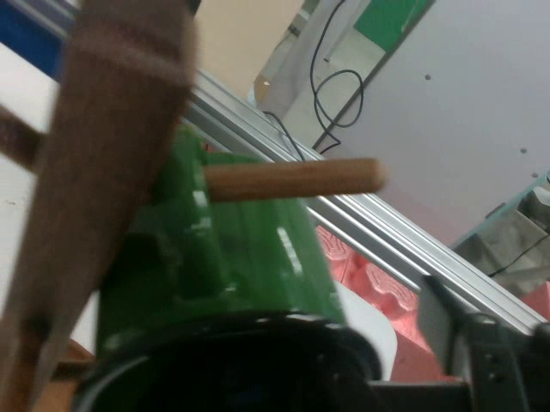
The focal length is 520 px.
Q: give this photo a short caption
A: green mug by a wooden peg rack
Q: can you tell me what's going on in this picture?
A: it's a tilted, slightly blurry close-up of a shiny green mug with a dark rim next to a brown wooden post with pegs, with metal rails, a black cable and some bumpy pink-red material behind.
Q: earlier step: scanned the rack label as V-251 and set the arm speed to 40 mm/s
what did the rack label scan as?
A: V-251
Q: The peg at <292, 179>: more than 20 cm from the lens or not?
A: no
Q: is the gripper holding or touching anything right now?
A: it's hard to tell, since the dark gripper part at the lower right is close to the rim but no clear grip is visible.
